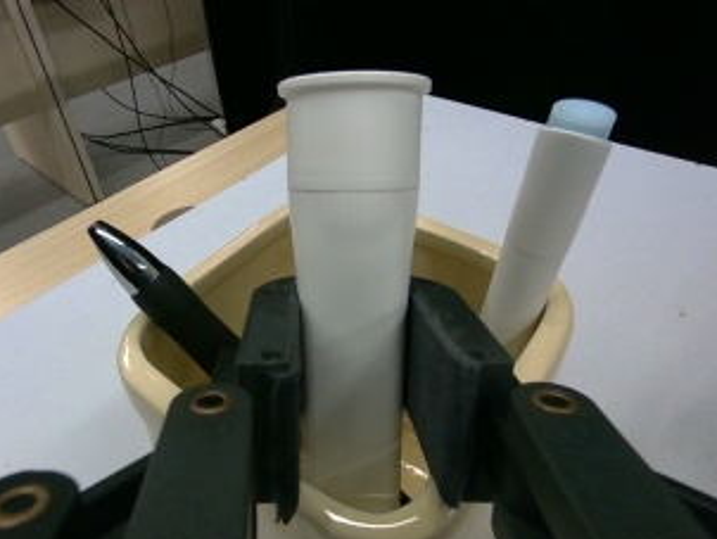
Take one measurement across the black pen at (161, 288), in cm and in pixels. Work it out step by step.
True size: about 1.1 cm
Endpoints: (141, 309), (176, 274)
Size in the image = sqrt((176 - 141)^2 + (309 - 274)^2) = 49 px
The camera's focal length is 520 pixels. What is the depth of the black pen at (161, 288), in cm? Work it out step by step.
Depth = focal length * true size / size in the image = 520 * 1.1 / 49 = 11.7 cm
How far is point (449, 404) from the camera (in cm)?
7.7
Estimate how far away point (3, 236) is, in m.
1.623
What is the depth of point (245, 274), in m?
0.142
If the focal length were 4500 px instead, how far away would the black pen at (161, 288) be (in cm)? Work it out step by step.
Depth = focal length * true size / size in the image = 4500 * 1.1 / 49 = 101.0 cm
